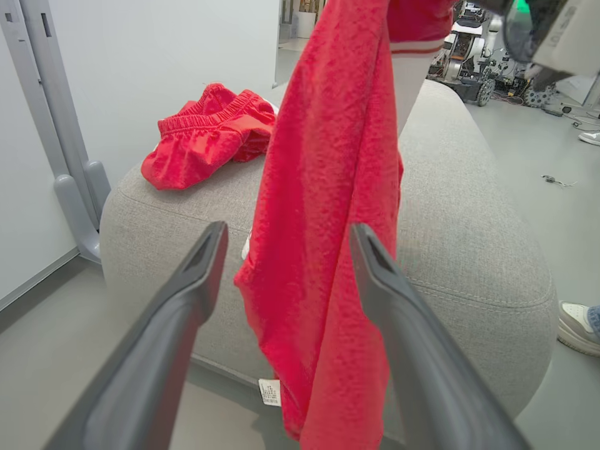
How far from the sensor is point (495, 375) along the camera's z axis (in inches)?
11.37

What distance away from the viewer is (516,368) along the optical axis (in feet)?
0.946

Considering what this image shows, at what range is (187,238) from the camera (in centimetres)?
31.6

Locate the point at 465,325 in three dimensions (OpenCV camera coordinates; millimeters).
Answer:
(152, 93, 286)

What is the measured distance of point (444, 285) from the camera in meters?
0.295

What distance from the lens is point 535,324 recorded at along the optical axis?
0.935ft

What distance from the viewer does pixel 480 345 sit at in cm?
28.4

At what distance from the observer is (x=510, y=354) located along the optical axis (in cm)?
28.5

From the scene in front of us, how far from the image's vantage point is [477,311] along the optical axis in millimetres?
286

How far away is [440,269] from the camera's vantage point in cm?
30.1

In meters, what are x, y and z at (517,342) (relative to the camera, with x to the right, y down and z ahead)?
(0.199, 0.108, 0.284)
